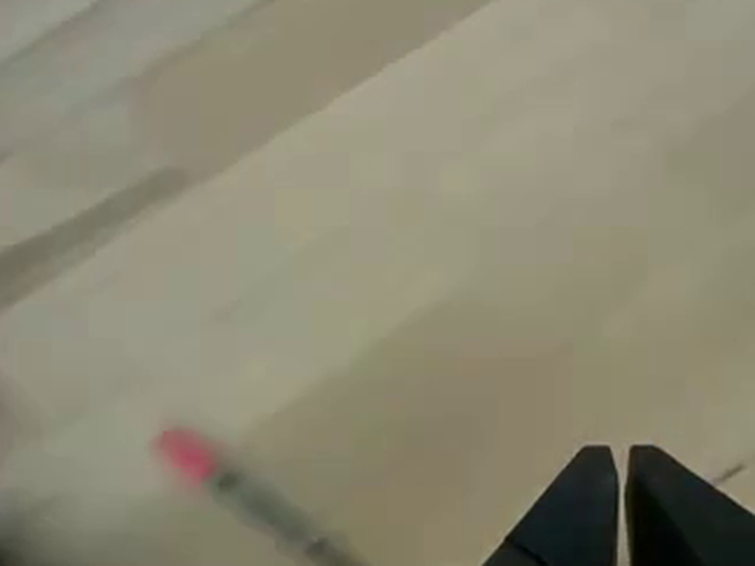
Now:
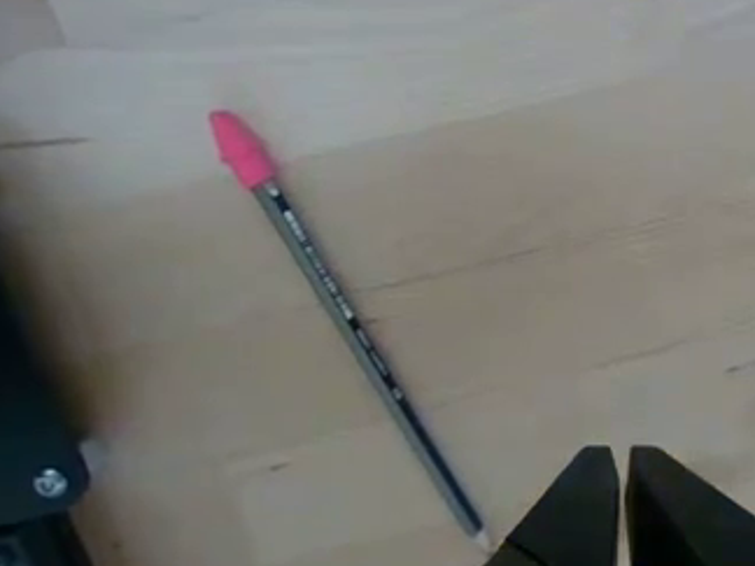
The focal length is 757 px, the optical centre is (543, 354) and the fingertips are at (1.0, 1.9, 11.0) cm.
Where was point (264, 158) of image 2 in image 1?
[210, 452]
